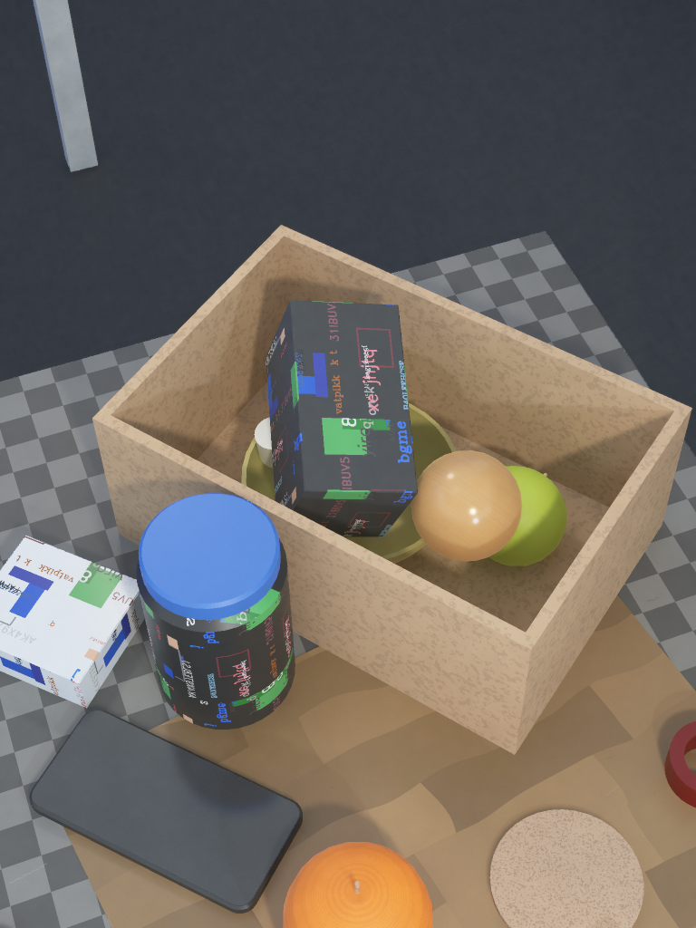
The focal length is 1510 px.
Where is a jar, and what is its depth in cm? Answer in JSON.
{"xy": [217, 610], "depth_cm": 80.6}
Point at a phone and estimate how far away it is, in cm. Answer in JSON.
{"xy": [168, 810], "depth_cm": 86.8}
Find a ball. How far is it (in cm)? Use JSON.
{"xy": [467, 506], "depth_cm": 87.4}
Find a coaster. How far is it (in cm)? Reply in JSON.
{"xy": [565, 874], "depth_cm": 84.6}
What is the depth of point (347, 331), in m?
0.919
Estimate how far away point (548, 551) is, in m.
0.947
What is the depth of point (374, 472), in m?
0.887
